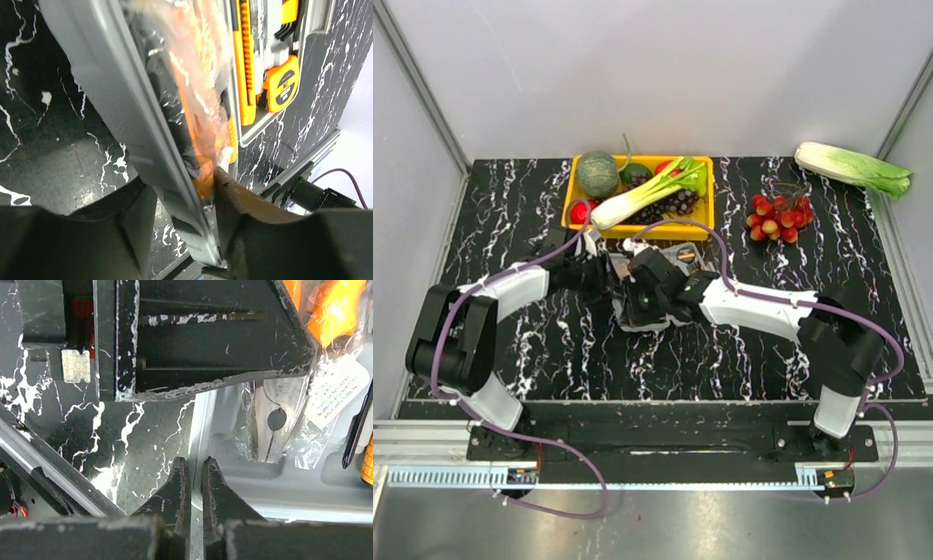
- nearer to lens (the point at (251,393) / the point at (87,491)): the point at (251,393)
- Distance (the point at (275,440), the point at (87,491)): 234 mm
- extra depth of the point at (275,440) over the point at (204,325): 40 mm
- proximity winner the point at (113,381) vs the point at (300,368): the point at (113,381)
